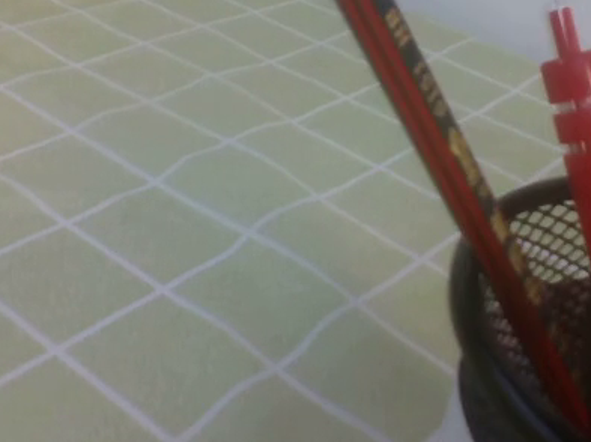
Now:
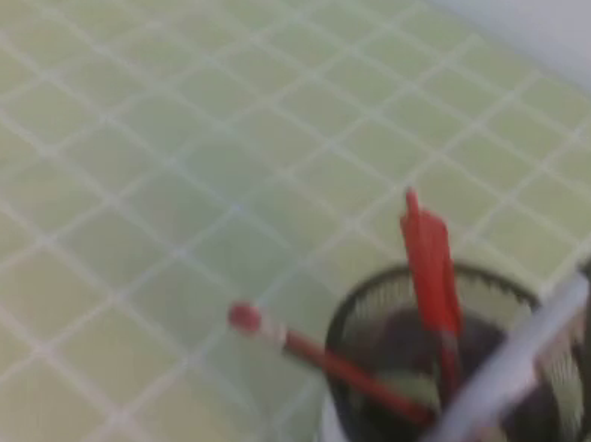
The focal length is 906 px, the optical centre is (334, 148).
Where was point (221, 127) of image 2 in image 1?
[230, 146]
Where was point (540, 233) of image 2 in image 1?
out of view
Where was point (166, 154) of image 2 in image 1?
[152, 172]
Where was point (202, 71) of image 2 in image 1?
[205, 90]
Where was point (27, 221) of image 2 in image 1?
out of view
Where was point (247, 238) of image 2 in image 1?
[268, 272]
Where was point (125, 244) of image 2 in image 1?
[83, 276]
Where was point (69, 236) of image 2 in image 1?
out of view
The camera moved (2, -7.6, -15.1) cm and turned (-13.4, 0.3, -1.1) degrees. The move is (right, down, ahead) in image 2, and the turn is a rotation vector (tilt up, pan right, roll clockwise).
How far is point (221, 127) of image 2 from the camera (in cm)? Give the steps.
Same point in image 1: (230, 146)
Lens distortion: small
With the camera's turn undone = (230, 146) rotated by (13.4, -0.3, 1.1) degrees = (224, -72)
Shift in y = -72 - 127 = -199 px
Pixels from centre = -72 - 148 = -220 px
Depth = (focal length · move down - pixels from centre · move ahead) / shift = (906 · (-7.6) - (-220) · (-15.1)) / (-199) = (-6885.6 - 3322) / (-199) = -10207.6 / (-199) = 51.3 cm
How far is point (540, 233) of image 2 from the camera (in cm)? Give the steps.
Same point in image 1: out of view, so can't triangulate
Depth by eye ≈ 49.4 cm
